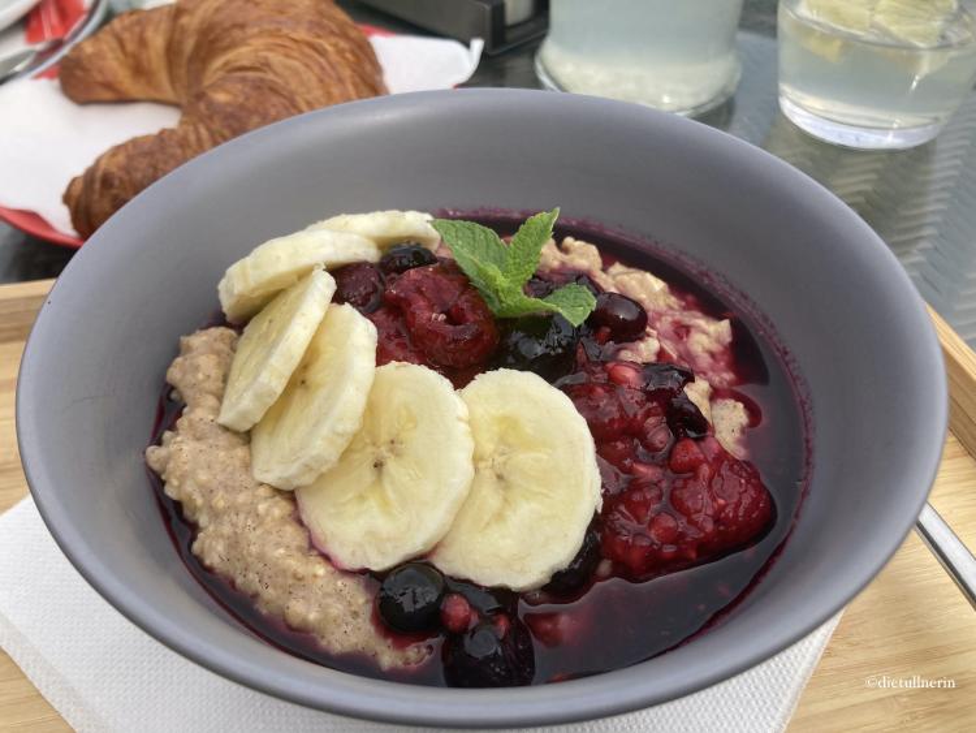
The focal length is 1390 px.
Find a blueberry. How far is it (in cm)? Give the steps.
Position in the image: (489, 656)
Opposite edges: (444, 662), (534, 651)
Span in pixels = √((534 − 444)² + (662 − 651)²) = 91 px
Actual span ≈ 1.4 cm
Distance = focal length × actual span / span in pixels = 1390 × 1.4 / 91 = 21.4 cm
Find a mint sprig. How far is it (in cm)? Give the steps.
Position in the image: (512, 267)
Opposite edges: (433, 220), (588, 314)
Span in pixels = √((588 − 433)² + (314 − 220)²) = 181 px
Actual span ≈ 3.2 cm
Distance = focal length × actual span / span in pixels = 1390 × 3.2 / 181 = 24.6 cm
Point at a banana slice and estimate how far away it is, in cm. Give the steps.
Position in the image: (522, 484)
Opposite edges: (509, 586), (535, 375)
Span in pixels = √((535 − 509)² + (586 − 375)²) = 213 px
Actual span ≈ 3.4 cm
Distance = focal length × actual span / span in pixels = 1390 × 3.4 / 213 = 22.2 cm
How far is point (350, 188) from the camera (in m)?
0.278
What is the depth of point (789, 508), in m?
0.234
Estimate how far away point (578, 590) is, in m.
0.222
